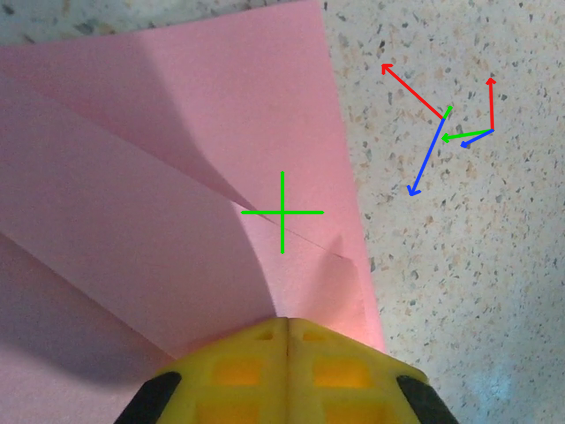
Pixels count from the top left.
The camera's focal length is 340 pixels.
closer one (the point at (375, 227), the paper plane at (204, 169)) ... the paper plane at (204, 169)
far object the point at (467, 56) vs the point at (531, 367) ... the point at (531, 367)
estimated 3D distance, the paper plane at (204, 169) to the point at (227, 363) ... 1.6 inches
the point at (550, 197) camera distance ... 6.3 inches
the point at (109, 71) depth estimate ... 2.5 inches
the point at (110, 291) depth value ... 2.7 inches
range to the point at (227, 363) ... 2.8 inches
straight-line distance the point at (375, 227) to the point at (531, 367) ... 6.1 inches
